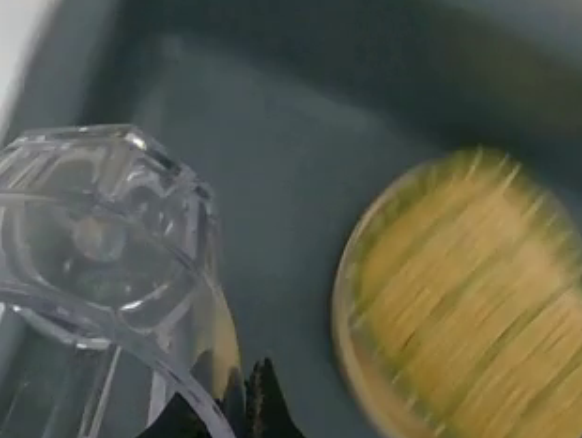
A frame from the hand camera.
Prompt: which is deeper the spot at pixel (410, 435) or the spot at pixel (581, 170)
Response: spot at pixel (581, 170)

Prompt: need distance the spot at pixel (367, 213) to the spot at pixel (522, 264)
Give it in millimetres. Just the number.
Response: 123

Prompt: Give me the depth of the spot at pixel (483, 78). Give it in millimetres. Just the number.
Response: 450

